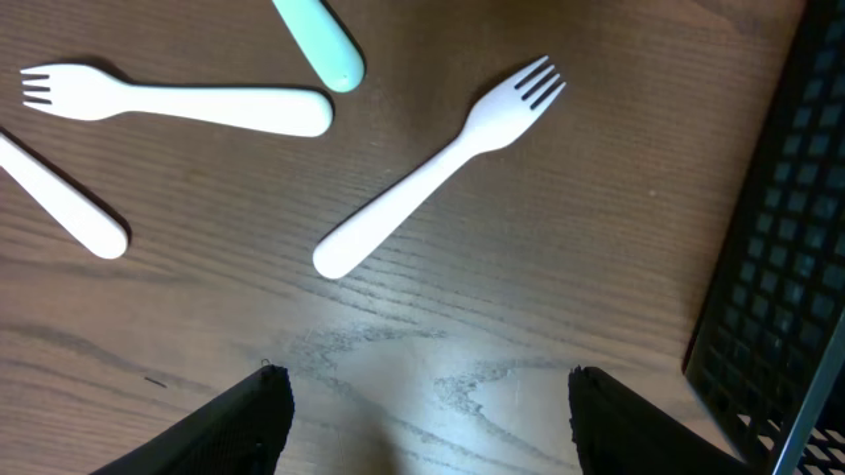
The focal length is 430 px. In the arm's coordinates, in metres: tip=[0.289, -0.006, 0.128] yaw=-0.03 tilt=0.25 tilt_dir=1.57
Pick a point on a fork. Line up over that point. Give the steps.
Fork: at (511, 106)
Where the gripper would land: (426, 248)
Offset right in the image ≈ 0.040 m
Offset up in the image ≈ 0.073 m
Image right, in the arm's axes = (cos(yaw), sin(yaw)) = (cos(-0.03), sin(-0.03)) = (1.000, -0.030)
Image up, in the arm's axes = (-sin(yaw), cos(yaw)) = (0.030, 1.000)
Move = offset right × image right + offset up × image up = 0.040 × (1.000, -0.030) + 0.073 × (0.030, 1.000) = (0.042, 0.072) m
Target = tip + move = (0.289, -0.006) + (0.042, 0.072) = (0.331, 0.066) m
Distance to move = √(0.042² + 0.072²) = 0.083 m
Lined up before the move (within 0.02 m)? 0.083 ≥ 0.02, so no
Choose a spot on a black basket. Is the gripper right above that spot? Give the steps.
Black basket: at (767, 355)
Where the gripper would land: (426, 248)
Offset right in the image ≈ 0.148 m
Offset up in the image ≈ -0.034 m
Image right, in the arm's axes = (cos(yaw), sin(yaw)) = (cos(-0.03), sin(-0.03)) = (1.000, -0.030)
Image up, in the arm's axes = (-sin(yaw), cos(yaw)) = (0.030, 1.000)
Move = offset right × image right + offset up × image up = 0.148 × (1.000, -0.030) + (-0.034) × (0.030, 1.000) = (0.147, -0.038) m
Target = tip + move = (0.289, -0.006) + (0.147, -0.038) = (0.436, -0.044) m
Distance to move = √(0.147² + (-0.038)²) = 0.152 m
Lined up (within 0.02 m)? 0.152 ≥ 0.02, so no
